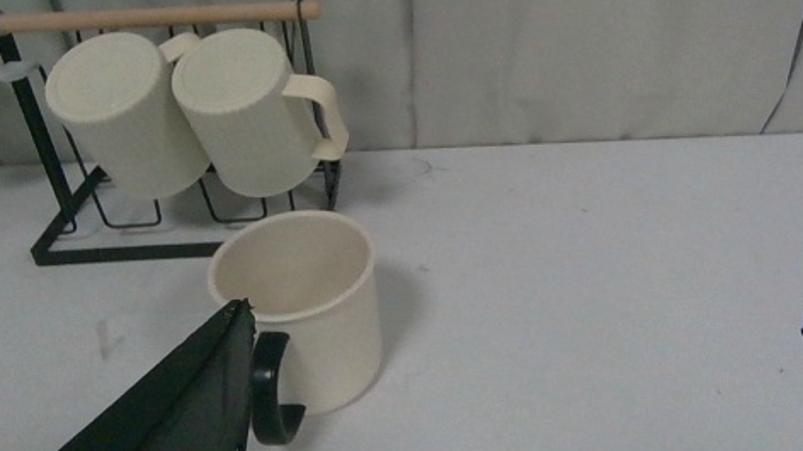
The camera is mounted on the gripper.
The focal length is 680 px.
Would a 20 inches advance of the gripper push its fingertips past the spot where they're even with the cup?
yes
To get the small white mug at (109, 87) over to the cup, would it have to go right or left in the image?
right
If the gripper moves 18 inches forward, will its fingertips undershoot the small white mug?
no
